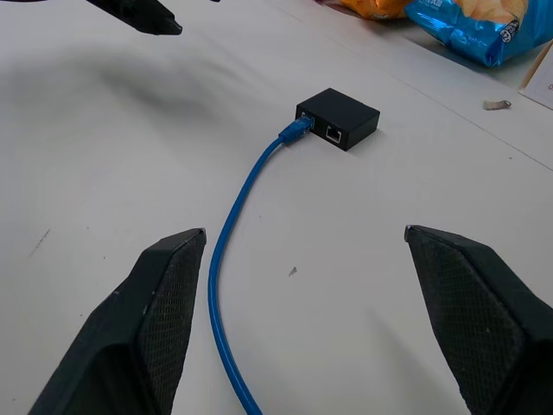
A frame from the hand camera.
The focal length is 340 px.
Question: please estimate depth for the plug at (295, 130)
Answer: around 26.5cm

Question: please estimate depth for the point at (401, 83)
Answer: around 35.1cm

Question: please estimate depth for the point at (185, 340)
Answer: around 8.2cm

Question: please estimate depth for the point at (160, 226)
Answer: around 20.4cm

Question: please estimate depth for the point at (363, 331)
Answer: around 15.7cm

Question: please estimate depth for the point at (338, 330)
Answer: around 15.9cm

